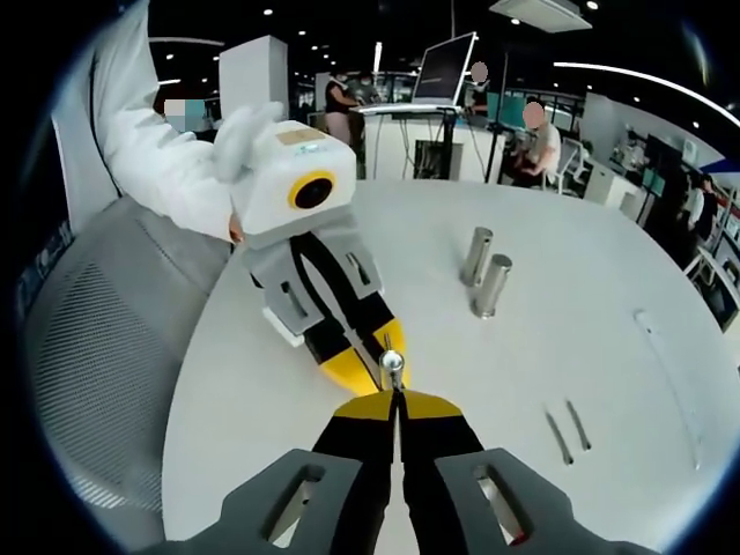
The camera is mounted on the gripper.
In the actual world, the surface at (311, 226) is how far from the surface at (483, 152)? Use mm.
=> around 1998 millimetres
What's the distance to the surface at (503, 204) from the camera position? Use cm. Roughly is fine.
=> around 44 centimetres
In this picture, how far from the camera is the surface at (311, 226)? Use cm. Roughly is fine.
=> around 15 centimetres
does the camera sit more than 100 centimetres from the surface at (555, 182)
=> yep
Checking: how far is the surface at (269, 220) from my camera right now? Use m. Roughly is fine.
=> around 0.12 metres
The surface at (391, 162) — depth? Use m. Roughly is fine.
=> around 1.73 metres
